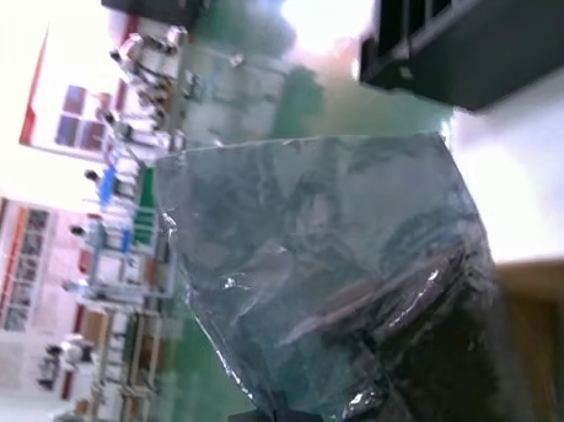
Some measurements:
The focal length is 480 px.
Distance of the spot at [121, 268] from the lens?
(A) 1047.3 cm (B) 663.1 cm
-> B
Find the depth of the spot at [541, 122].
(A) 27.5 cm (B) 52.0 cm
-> B
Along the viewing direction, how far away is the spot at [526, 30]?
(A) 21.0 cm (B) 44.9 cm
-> B
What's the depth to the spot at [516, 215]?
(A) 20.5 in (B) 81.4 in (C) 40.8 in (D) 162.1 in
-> A
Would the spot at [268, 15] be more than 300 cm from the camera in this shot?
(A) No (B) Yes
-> B
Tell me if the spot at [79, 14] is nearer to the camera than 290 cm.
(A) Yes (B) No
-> B
